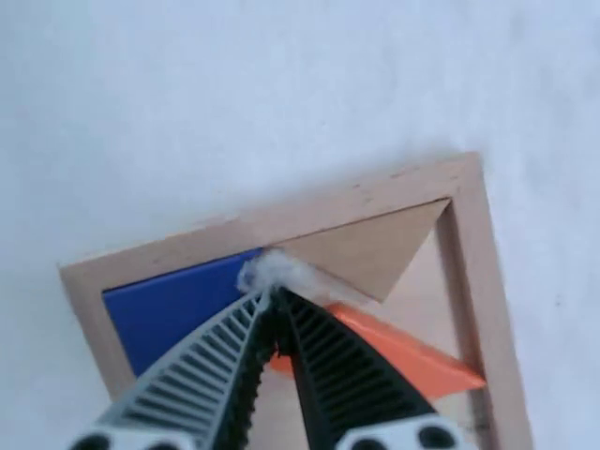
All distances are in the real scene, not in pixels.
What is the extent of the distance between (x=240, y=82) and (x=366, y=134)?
3.9 cm

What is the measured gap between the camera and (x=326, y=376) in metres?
0.09

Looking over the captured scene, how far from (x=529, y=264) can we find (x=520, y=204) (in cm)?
1.9

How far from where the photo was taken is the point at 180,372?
92 millimetres

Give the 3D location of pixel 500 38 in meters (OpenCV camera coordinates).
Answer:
(0.055, -0.051, 0.117)

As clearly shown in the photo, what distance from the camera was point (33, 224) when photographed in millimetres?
129

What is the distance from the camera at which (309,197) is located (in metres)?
0.12

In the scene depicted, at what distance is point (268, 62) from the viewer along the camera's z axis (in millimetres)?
119

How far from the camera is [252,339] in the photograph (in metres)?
0.10

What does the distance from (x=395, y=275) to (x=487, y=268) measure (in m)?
0.03

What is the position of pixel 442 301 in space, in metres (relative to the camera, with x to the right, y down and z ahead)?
(0.043, 0.023, 0.129)

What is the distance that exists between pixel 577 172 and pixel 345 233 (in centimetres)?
7.0

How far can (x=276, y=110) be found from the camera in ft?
0.40

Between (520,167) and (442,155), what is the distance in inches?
0.91

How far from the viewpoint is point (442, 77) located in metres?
0.12

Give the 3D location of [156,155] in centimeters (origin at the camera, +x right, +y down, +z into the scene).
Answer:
(-4.2, -2.1, 12.4)

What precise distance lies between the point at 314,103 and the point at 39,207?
0.09 m

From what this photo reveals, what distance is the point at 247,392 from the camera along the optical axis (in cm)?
9.5
